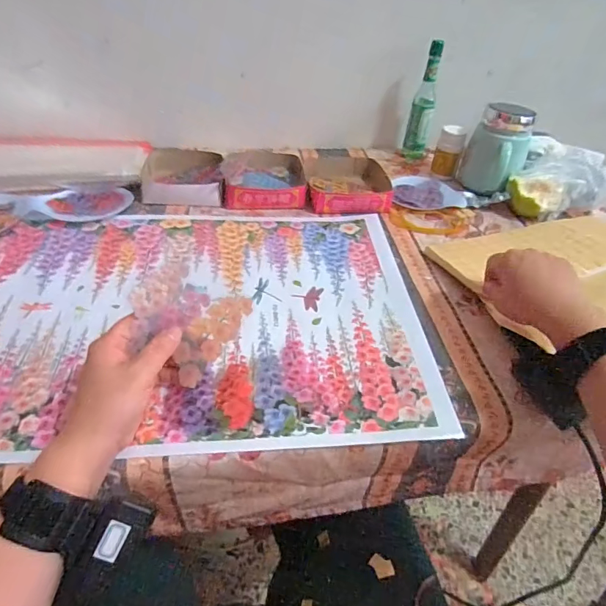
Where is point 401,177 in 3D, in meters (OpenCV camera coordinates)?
(0.166, -0.212, 0.734)

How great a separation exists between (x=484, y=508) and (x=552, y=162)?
840 millimetres

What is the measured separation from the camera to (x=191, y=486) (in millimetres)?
373

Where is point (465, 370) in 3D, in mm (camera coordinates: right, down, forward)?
(164, 68, 439)

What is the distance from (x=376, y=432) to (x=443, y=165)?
21.01 inches

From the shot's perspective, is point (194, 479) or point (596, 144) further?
point (596, 144)

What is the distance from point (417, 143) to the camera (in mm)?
793

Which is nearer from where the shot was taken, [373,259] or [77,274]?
[77,274]

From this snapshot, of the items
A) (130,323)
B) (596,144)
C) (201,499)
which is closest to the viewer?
(130,323)

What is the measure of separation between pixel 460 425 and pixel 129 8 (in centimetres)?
74.2

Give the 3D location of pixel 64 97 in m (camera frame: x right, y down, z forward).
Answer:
(-0.384, -0.329, 0.699)

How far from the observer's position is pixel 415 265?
1.833 feet

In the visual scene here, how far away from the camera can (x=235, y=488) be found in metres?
0.39

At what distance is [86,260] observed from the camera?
51.8 centimetres

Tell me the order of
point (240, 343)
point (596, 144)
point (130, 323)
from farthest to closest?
point (596, 144), point (240, 343), point (130, 323)

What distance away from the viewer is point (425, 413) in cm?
39.7

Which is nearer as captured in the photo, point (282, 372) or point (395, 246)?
point (282, 372)

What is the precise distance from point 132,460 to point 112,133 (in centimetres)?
60.8

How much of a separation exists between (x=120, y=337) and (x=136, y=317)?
0.064 feet

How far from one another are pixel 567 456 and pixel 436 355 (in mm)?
181

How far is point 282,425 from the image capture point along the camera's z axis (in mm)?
376

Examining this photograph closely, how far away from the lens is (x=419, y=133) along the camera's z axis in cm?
77.7

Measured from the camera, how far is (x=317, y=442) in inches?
14.73
